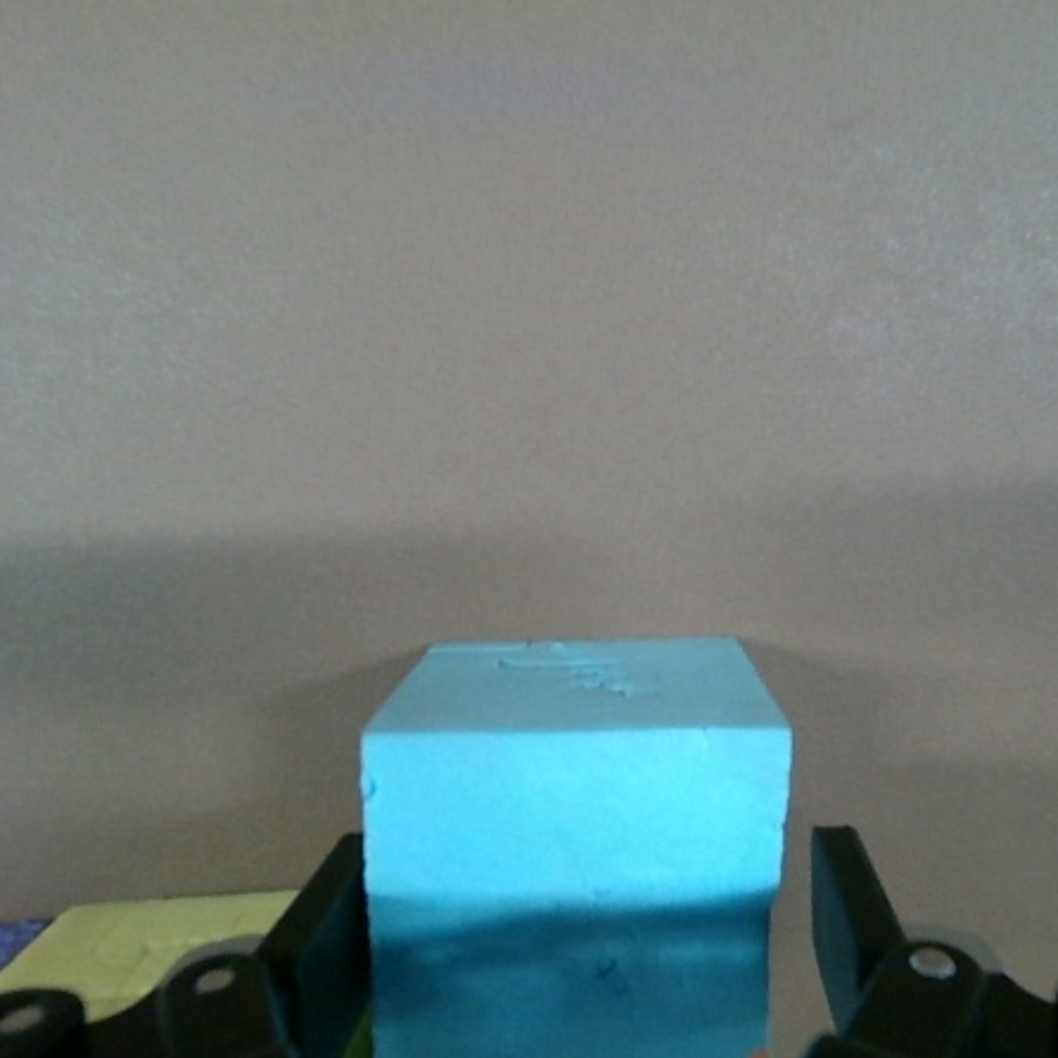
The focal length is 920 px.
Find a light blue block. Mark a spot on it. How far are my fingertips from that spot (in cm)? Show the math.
Where the fingertips would meet: at (601, 857), depth: about 16.4 cm
Light blue block: at (575, 802), depth: about 12.8 cm
Forward = object depth - fingertip depth = 12.8 - 16.4 = -3.6 cm
Right of the fingertips: about -0.1 cm
Down from the fingertips: about -2.1 cm
Distance = sqrt(forward^2 + right^2 + down^2) = sqrt((-3.6)^2 + (-0.1)^2 + (-2.1)^2) = 4.2 cm
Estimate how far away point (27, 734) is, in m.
0.18
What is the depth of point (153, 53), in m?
0.17
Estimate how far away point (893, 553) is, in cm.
18.9
